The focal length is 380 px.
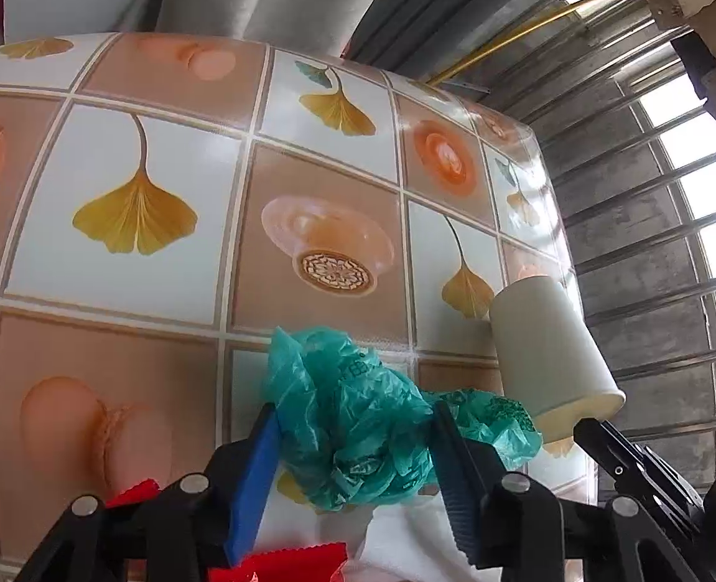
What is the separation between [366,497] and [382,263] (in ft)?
0.388

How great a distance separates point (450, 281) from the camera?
226 mm

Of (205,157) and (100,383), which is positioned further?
(205,157)

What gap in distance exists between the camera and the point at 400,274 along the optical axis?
0.671 ft

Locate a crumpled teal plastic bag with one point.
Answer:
[355,414]

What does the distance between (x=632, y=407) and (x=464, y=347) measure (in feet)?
3.024

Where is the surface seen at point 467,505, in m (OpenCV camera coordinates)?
(0.025, 0.048, 0.075)

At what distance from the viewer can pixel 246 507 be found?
0.239ft

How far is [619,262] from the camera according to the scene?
0.851m

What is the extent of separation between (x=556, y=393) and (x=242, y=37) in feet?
1.892

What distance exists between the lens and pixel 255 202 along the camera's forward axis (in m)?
0.167

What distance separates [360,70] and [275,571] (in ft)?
1.002

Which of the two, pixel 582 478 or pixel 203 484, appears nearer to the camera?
pixel 203 484

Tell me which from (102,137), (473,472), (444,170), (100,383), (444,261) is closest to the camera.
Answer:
(473,472)

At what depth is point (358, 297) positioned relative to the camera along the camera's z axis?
184mm

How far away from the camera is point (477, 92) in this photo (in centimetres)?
106.9

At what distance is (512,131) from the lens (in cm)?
37.7

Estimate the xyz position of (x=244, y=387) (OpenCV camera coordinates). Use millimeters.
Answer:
(-44, 37, 140)
